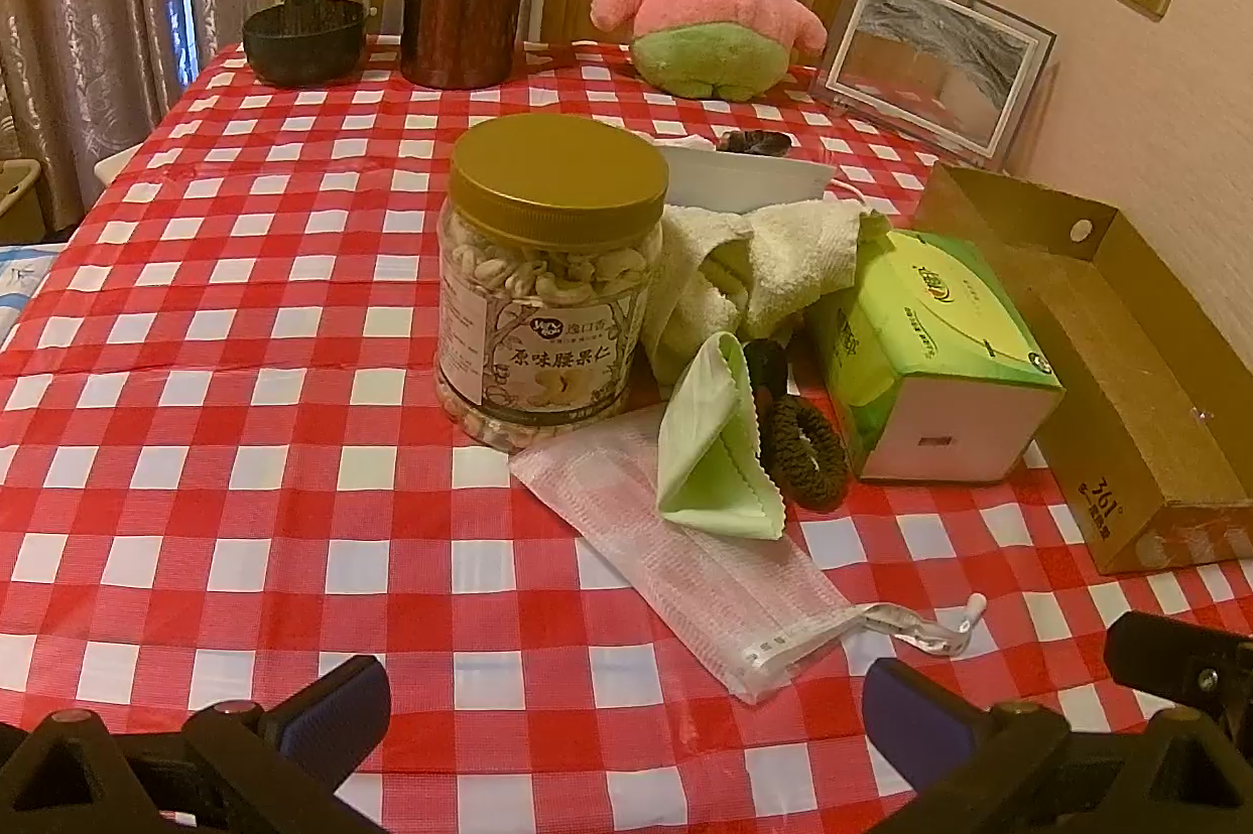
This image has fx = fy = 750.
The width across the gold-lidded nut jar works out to 0.090 m.
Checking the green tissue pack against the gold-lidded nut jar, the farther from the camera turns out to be the green tissue pack.
